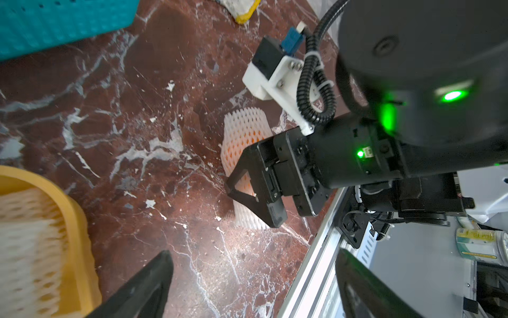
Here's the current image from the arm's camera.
(1) Which vertical adjustment, up or down in the camera picture, aims the jaws straight at the netted orange @ (x=243, y=138)?
Solution: In this camera frame, the fingers aim at the netted orange @ (x=243, y=138) once they move up.
(2) Along the gripper's pointing direction, how far is the fingertip plane from the netted orange @ (x=243, y=138)?
Solution: Ignoring sideways offset, the netted orange @ (x=243, y=138) is ahead of the fingertips along the tool axis by 5 inches.
(3) Work out how far the gripper fingertips are from the yellow tray @ (x=78, y=220).
Solution: The gap between the jaw tips and the yellow tray @ (x=78, y=220) is about 5 inches.
(4) Operator check: the netted orange @ (x=243, y=138) left or right of TCP?
Solution: To line up with the netted orange @ (x=243, y=138), the gripper must shift left.
